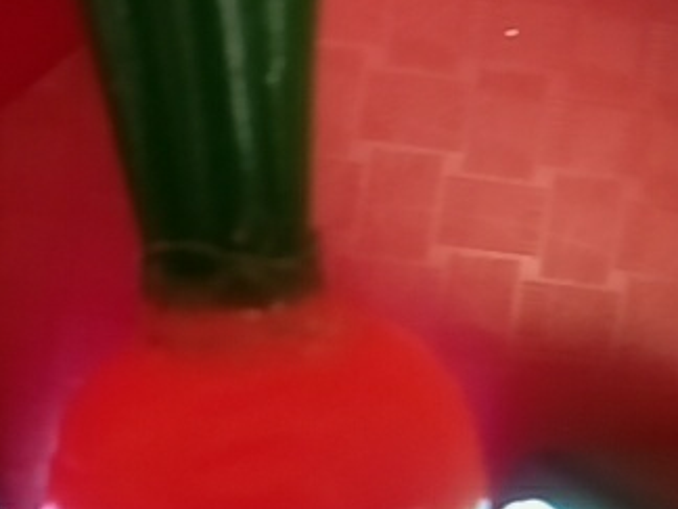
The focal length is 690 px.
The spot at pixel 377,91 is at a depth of 3 in.
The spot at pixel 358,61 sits 3 in from the camera.
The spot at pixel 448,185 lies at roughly 3 in from the camera.
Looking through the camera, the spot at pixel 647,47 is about 4 in away.
